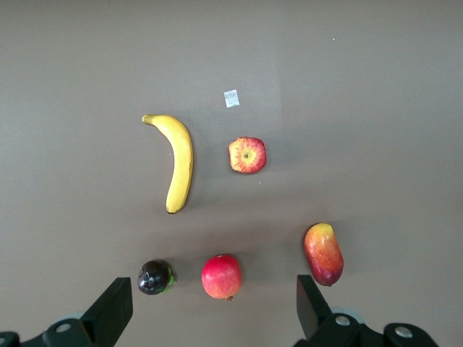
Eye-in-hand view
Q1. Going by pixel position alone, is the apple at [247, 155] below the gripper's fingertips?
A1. No

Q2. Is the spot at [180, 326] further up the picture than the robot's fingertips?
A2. No

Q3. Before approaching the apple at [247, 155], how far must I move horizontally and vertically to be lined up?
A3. Right 1.3 inches, up 2.8 inches

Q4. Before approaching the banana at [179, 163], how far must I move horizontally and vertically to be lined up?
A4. Left 3.5 inches, up 2.2 inches

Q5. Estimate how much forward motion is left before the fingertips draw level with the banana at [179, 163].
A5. 13.7 inches

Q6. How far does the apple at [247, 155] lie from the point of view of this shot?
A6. 18.7 inches

